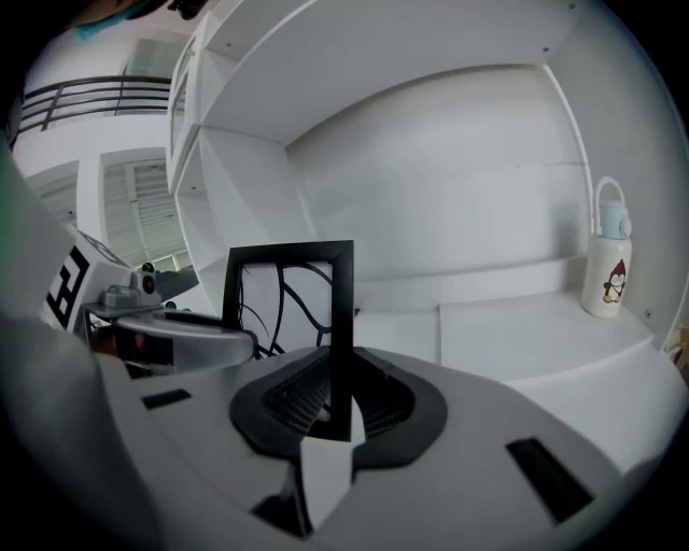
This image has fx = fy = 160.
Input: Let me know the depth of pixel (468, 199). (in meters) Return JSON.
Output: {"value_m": 0.26}
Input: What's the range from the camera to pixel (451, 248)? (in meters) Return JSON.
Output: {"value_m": 0.31}
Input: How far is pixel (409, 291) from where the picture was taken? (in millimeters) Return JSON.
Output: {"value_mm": 355}
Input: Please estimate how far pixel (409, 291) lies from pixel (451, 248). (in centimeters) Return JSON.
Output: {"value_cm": 13}
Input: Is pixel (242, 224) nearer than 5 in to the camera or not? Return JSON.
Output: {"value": false}
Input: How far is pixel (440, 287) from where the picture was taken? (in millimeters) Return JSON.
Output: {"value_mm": 319}
